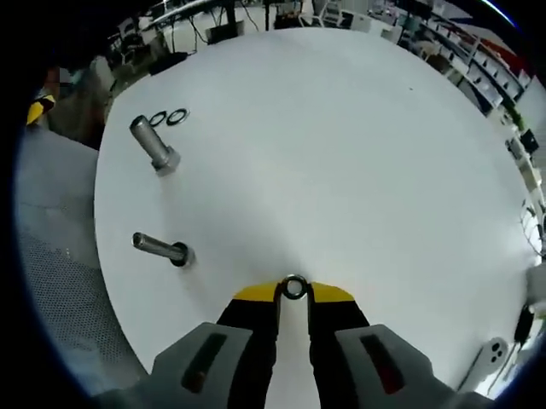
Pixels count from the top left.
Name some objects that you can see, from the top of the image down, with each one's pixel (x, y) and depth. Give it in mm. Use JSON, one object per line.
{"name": "silver metal bolt", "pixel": [165, 159], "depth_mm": 148}
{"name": "silver metal bolt", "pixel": [181, 255], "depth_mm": 113}

